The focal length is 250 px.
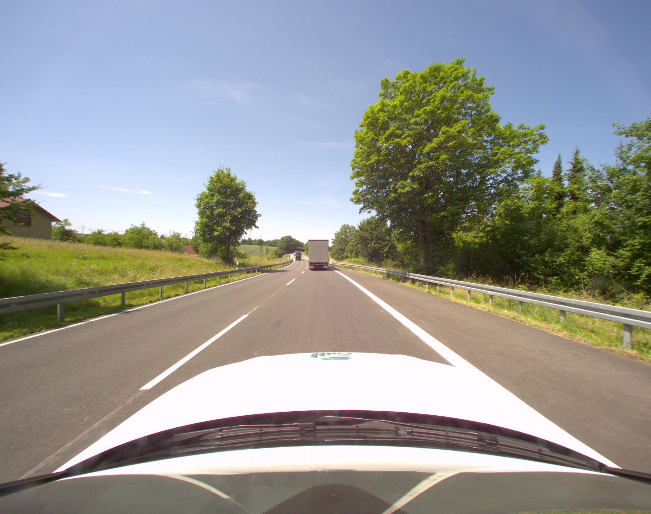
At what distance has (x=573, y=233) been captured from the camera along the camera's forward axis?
14.7 metres

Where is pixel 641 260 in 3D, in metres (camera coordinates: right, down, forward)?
(12.96, 0.14, 10.22)

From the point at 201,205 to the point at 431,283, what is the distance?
24047mm

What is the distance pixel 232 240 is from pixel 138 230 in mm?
35643

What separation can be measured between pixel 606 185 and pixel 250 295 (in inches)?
651

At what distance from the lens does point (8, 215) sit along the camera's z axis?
9.10m

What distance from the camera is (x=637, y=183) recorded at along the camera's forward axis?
1070 centimetres

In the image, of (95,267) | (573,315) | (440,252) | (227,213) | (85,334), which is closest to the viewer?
(85,334)

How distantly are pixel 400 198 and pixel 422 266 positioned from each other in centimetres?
486

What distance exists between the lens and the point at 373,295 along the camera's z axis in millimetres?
9640

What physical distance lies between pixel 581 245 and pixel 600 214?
198 cm

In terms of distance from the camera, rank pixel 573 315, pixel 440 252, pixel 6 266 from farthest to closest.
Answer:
pixel 440 252 → pixel 6 266 → pixel 573 315

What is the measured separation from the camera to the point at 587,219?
11793mm

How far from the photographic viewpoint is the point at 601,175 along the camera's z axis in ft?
39.0

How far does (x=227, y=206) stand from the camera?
3048 centimetres

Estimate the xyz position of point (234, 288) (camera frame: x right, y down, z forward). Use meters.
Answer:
(-4.50, 1.55, 12.45)

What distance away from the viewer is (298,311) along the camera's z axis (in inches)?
277

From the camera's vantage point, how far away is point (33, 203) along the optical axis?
9.59 m

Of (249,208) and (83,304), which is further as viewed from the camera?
(249,208)

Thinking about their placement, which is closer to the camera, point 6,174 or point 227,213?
point 6,174

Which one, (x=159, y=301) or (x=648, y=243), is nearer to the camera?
(x=159, y=301)

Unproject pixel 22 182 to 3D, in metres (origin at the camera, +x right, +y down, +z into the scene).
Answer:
(-11.46, -2.79, 9.61)

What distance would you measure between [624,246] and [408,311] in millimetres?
11547
